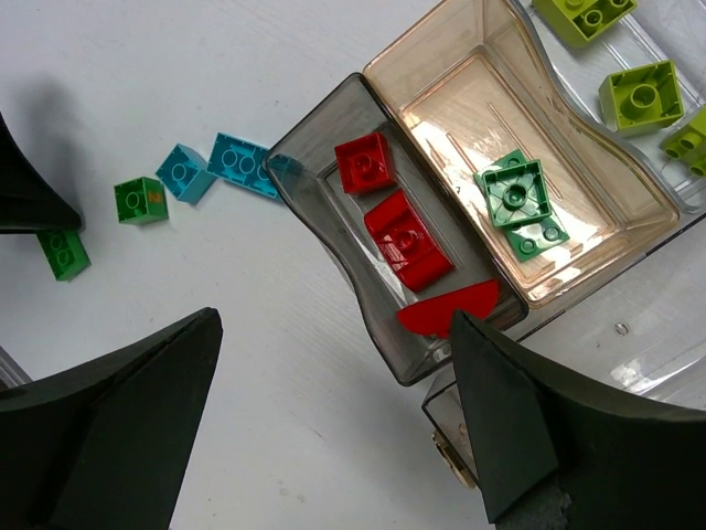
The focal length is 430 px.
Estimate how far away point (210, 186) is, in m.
0.348
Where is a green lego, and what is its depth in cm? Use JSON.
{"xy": [641, 98], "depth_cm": 24.1}
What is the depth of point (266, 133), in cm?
33.2
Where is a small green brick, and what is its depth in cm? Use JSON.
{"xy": [140, 201], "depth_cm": 34.6}
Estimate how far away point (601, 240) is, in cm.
26.2
